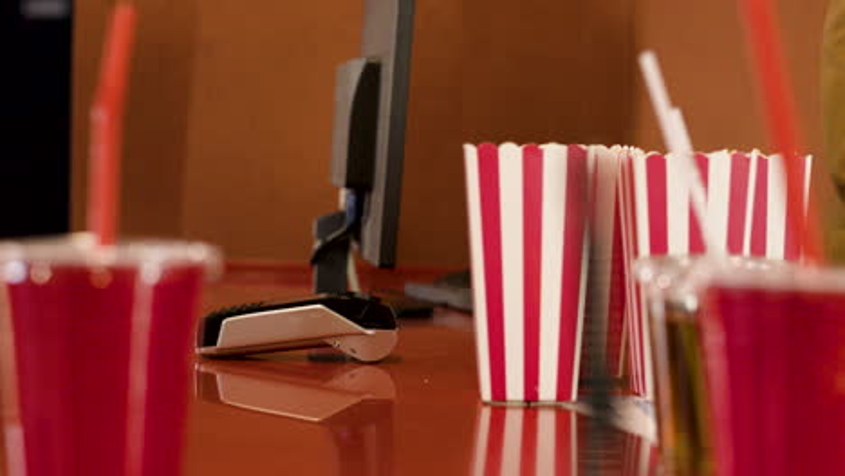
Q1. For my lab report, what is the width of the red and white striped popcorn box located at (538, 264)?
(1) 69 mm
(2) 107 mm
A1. 2

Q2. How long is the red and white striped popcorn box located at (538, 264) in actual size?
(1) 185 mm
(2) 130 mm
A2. 1

